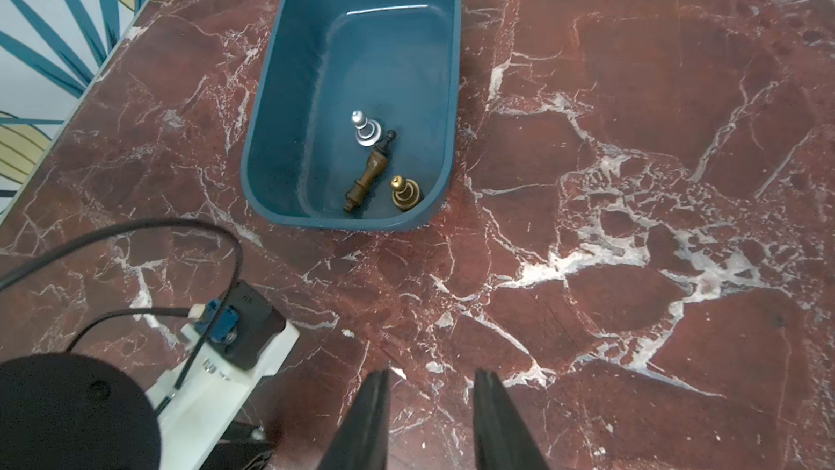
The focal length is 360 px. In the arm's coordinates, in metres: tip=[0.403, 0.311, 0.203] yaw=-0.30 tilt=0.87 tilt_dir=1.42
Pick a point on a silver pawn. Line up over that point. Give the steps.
Silver pawn: at (368, 126)
Going straight down, the gripper lands at: (473, 361)
Offset right in the picture ≈ -0.084 m
Offset up in the picture ≈ 0.177 m
Picture right, in the arm's axes = (cos(yaw), sin(yaw)) = (cos(-0.30), sin(-0.30)) = (0.955, -0.296)
Picture up, in the arm's axes = (-sin(yaw), cos(yaw)) = (0.296, 0.955)
Move = offset right · picture right + offset up · picture up = -0.084 · (0.955, -0.296) + 0.177 · (0.296, 0.955) = (-0.028, 0.194) m
Target = tip + move = (0.403, 0.311) + (-0.028, 0.194) = (0.375, 0.505) m
Distance to move = √((-0.028)² + 0.194²) = 0.196 m
Already lined up (within 0.02 m)? 0.196 ≥ 0.02, so no
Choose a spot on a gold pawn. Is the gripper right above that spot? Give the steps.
Gold pawn: at (407, 196)
Going straight down, the gripper lands at: (473, 361)
Offset right in the picture ≈ -0.048 m
Offset up in the picture ≈ 0.116 m
Picture right, in the arm's axes = (cos(yaw), sin(yaw)) = (cos(-0.30), sin(-0.30)) = (0.955, -0.296)
Picture up, in the arm's axes = (-sin(yaw), cos(yaw)) = (0.296, 0.955)
Move = offset right · picture right + offset up · picture up = -0.048 · (0.955, -0.296) + 0.116 · (0.296, 0.955) = (-0.012, 0.125) m
Target = tip + move = (0.403, 0.311) + (-0.012, 0.125) = (0.391, 0.436) m
Distance to move = √((-0.012)² + 0.125²) = 0.126 m
Lined up (within 0.02 m)? 0.126 ≥ 0.02, so no
